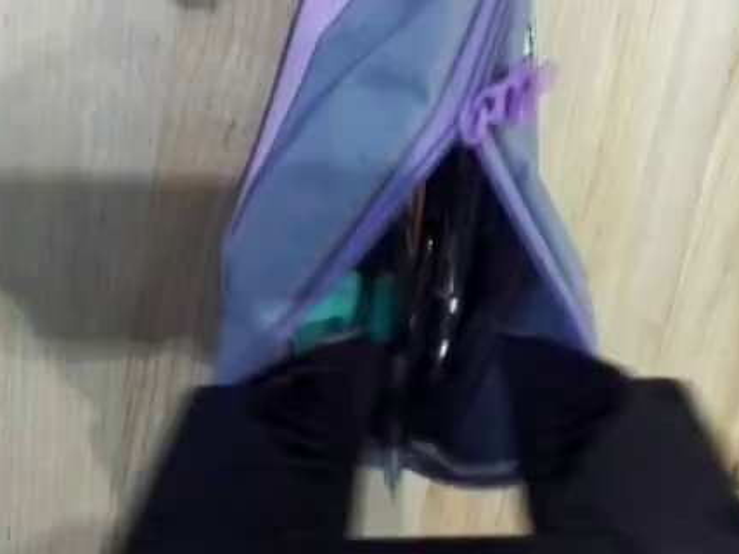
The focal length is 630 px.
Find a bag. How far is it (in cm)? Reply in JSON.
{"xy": [419, 163], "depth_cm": 18.8}
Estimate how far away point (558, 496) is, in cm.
11.9
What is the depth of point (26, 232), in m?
0.203
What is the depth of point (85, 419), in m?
0.222
